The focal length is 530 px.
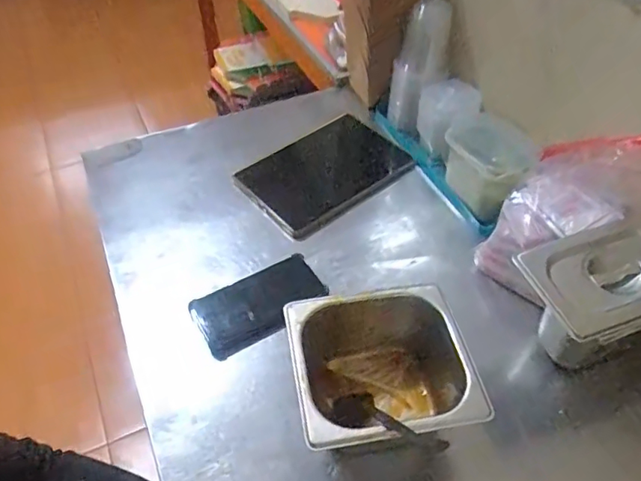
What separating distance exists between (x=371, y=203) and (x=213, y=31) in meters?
1.54

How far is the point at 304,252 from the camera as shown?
72.7 centimetres

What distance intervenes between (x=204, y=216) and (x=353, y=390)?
347 mm

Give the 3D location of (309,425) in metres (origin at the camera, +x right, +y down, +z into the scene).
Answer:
(-0.010, 0.168, 0.478)

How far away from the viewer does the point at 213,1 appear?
5.999 ft

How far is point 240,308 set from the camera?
2.198ft

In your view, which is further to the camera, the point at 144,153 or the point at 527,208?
the point at 144,153

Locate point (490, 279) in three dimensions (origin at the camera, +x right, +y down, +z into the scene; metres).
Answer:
(0.232, 0.054, 0.723)

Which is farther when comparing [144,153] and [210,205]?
[144,153]

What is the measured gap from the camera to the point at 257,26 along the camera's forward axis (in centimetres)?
190.6

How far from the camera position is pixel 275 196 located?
819mm

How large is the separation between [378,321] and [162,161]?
1.565ft

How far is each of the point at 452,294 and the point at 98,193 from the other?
0.54 metres

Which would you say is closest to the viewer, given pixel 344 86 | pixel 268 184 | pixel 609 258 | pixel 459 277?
pixel 609 258

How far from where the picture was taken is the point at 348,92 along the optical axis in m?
0.97

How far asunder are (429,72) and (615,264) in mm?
436

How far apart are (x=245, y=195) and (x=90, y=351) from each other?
0.33 m

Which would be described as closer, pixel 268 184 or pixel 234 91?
pixel 268 184

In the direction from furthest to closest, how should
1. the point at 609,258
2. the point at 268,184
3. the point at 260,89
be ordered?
the point at 260,89 > the point at 268,184 > the point at 609,258

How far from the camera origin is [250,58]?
2.03 meters

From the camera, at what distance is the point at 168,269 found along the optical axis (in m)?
0.71

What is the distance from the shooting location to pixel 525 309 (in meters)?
0.69

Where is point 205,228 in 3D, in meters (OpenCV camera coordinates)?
(-0.168, -0.018, 0.769)
